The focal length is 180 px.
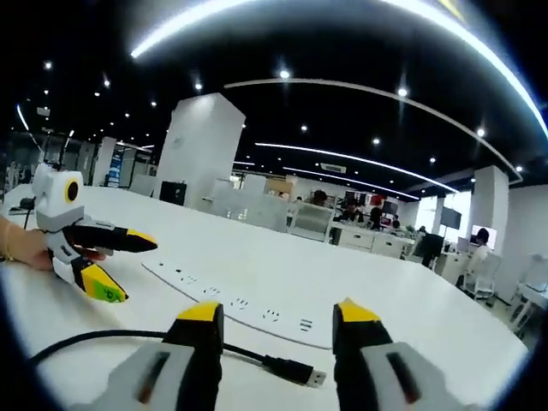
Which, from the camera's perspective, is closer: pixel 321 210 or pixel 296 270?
pixel 296 270

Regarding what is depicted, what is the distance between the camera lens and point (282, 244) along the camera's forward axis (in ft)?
1.96

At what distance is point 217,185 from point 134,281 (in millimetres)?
2494

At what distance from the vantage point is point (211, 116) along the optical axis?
94.51 inches

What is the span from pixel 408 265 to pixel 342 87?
9.457 feet

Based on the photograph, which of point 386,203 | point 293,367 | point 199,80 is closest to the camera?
point 293,367

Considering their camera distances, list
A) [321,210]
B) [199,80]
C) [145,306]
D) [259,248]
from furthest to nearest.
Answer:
[199,80] > [321,210] > [259,248] > [145,306]

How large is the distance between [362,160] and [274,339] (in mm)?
4972

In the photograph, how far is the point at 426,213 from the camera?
410.9cm

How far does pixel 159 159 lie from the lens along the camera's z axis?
274.6 centimetres

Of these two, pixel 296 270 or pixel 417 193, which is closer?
pixel 296 270

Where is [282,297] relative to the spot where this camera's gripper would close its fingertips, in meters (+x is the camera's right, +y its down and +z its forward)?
(-0.002, 0.067, 0.126)

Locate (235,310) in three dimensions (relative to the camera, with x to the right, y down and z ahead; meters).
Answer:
(-0.050, 0.116, 0.197)

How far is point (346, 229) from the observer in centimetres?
200.0

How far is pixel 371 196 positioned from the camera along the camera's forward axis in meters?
4.78

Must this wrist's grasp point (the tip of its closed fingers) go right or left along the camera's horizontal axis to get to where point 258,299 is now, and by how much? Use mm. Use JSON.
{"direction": "left", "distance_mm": 37}

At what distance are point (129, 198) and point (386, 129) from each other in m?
4.14

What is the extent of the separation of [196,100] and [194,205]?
1836mm

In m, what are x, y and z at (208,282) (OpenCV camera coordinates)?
(-0.103, 0.100, 0.249)

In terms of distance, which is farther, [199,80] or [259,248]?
[199,80]

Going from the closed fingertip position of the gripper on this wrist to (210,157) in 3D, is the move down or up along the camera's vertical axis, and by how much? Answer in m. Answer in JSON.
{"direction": "up", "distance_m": 1.001}

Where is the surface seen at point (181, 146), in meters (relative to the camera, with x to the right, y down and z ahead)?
(-1.552, -1.136, 2.529)

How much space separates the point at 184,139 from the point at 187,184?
2.594 feet

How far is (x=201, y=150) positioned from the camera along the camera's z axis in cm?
247.8

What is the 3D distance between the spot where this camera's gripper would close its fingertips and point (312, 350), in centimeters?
9.0

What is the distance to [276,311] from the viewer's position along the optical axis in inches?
8.43

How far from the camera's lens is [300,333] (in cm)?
17.3
